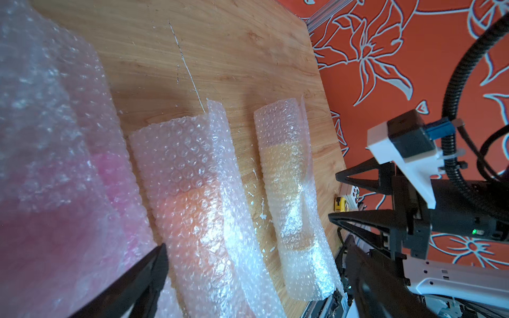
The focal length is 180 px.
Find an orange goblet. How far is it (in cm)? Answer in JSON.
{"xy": [190, 212], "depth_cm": 15.9}
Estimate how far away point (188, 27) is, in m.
0.290
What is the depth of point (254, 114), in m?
0.331
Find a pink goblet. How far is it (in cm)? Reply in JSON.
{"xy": [55, 233], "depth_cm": 9.2}
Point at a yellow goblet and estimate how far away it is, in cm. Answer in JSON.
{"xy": [284, 164], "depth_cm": 29.9}
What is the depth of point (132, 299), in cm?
7.1
